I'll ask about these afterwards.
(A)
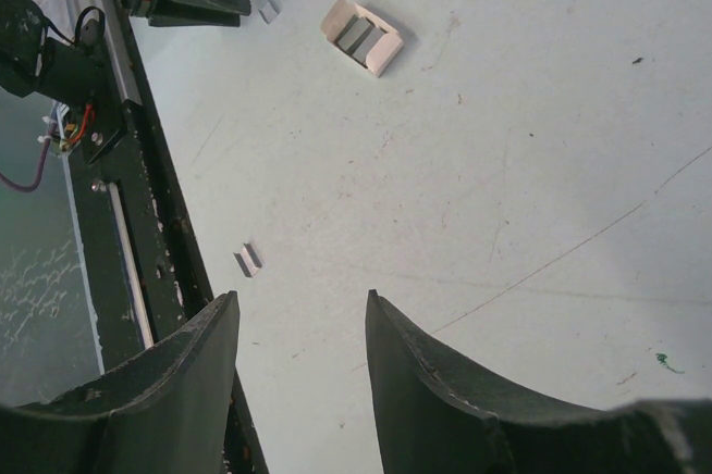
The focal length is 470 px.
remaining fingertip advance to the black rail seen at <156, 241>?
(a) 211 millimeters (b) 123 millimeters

a

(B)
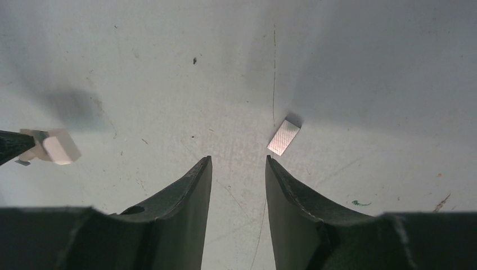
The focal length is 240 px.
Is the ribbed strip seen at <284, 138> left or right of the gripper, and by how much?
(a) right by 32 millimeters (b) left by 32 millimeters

a

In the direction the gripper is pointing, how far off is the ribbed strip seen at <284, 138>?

25 millimeters.

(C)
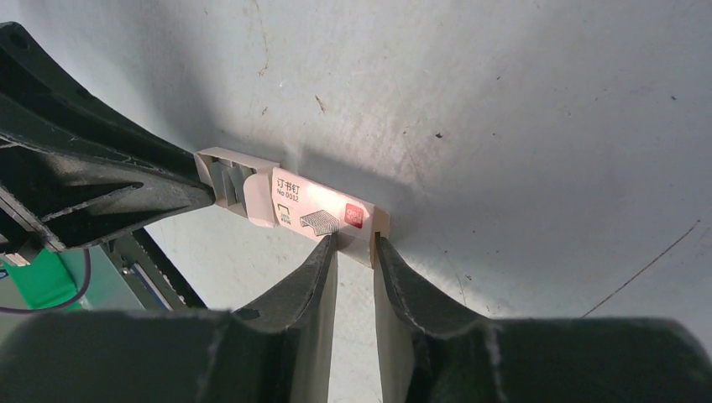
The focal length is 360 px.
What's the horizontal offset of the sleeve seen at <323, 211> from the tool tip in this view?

Left by 13 millimeters.

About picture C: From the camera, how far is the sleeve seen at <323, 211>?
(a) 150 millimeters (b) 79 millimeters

a

